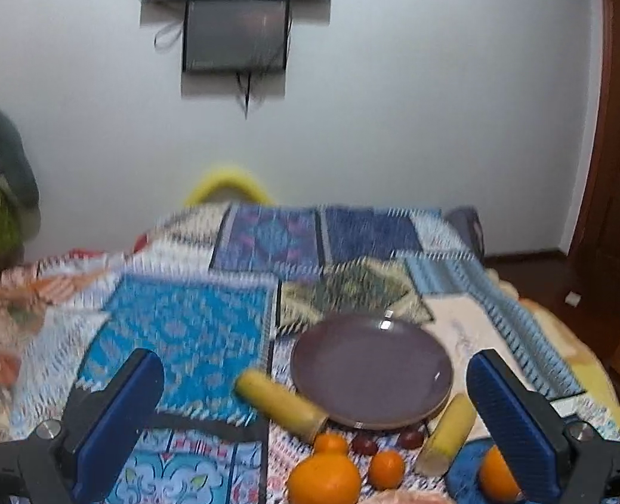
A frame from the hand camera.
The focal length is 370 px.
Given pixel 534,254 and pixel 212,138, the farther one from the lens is pixel 534,254.
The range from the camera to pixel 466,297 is 0.58 m.
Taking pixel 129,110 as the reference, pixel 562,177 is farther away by 0.58 m.
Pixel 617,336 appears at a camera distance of 1.36 m.
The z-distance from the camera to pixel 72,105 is 1.18 m.
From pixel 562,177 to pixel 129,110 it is 2.34 m.
